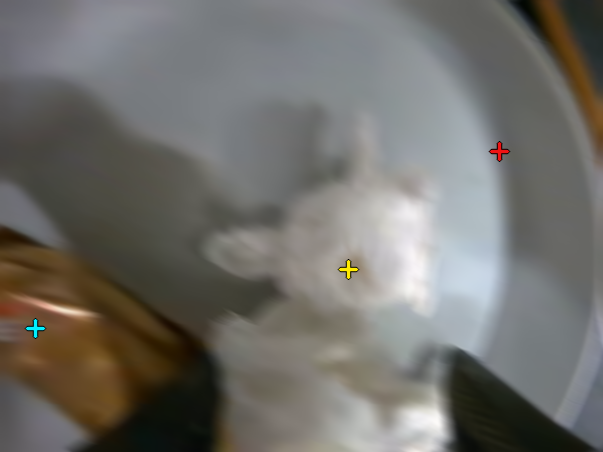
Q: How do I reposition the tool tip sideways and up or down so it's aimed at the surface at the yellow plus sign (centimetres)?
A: 0.4 cm to the right and 1.1 cm up
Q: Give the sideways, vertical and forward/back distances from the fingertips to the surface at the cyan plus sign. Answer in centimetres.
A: 7.9 cm to the left, 0.1 cm up and 1.3 cm forward
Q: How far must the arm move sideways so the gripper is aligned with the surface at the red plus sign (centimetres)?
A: 5.2 cm to the right
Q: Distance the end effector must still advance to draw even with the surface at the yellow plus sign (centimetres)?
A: Approx. 2.7 cm
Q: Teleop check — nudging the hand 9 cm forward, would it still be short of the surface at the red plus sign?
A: No
